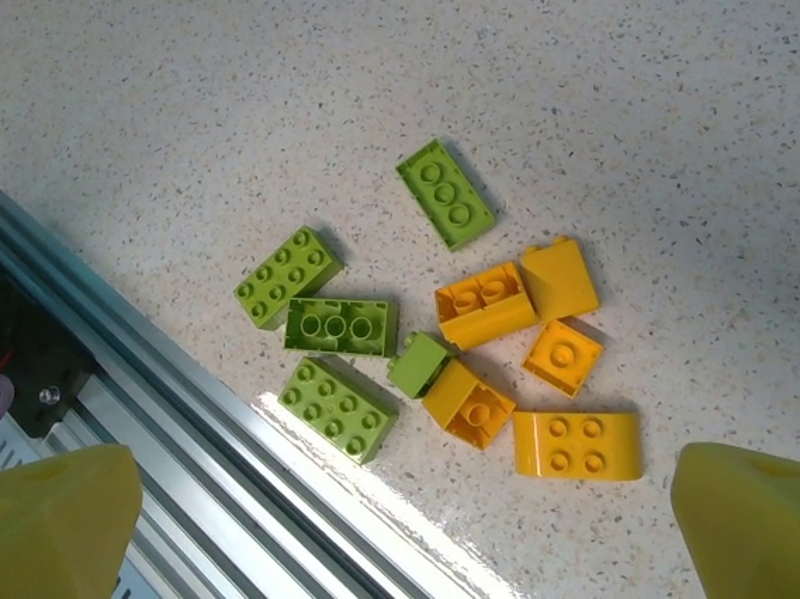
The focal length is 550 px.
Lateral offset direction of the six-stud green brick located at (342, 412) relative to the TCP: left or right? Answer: left
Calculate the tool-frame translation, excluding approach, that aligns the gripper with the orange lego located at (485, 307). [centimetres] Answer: right: 4.3 centimetres, then down: 7.0 centimetres
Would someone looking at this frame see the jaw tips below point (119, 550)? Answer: no
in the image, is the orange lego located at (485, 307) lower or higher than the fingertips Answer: higher
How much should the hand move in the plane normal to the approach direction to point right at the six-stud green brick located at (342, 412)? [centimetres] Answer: left: 3.2 centimetres, then down: 13.6 centimetres
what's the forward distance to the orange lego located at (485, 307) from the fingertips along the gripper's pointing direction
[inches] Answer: approx. 6.8 inches
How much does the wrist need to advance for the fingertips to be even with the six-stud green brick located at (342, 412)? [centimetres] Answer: approx. 17.1 centimetres
